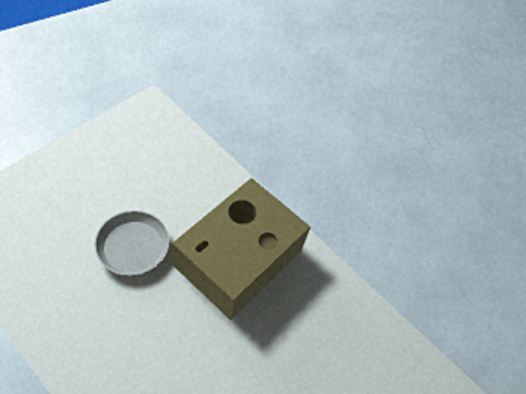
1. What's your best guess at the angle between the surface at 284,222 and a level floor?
0°
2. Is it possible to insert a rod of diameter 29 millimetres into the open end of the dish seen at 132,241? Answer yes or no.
yes
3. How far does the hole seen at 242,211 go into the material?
19 millimetres
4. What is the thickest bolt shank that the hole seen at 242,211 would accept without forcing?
24 millimetres
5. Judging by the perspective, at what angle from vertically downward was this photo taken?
33°
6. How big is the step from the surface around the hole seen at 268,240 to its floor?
5 millimetres
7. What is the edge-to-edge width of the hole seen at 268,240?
16 millimetres
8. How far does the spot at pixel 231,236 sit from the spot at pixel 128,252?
97 millimetres
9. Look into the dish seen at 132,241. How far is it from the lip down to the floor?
9 millimetres
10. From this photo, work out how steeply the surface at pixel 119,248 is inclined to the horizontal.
0°
